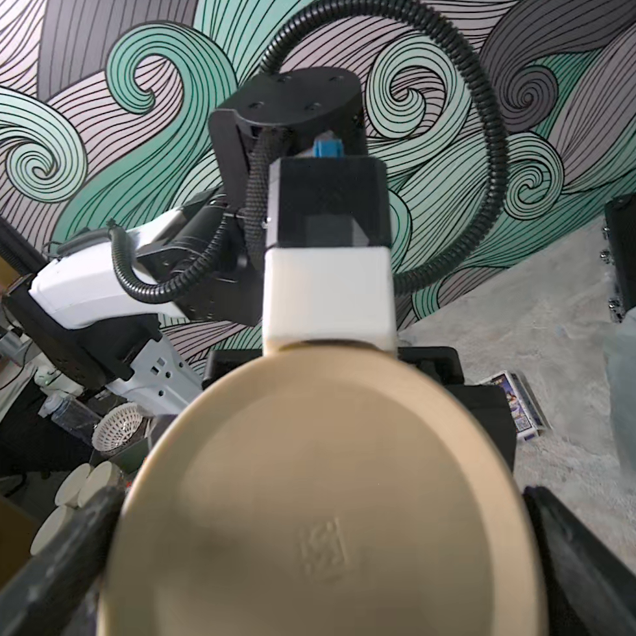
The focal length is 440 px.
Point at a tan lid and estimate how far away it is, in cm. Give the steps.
Pixel: (324, 523)
Edge pixels: (127, 501), (521, 501)
Size in pixels = 521 - 127 = 394 px
Real size ≈ 7.0 cm
Depth = focal length * real size / size in pixels = 440 * 7.0 / 394 = 7.8 cm
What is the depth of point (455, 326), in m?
0.75
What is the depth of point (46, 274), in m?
0.39
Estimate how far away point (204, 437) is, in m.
0.08
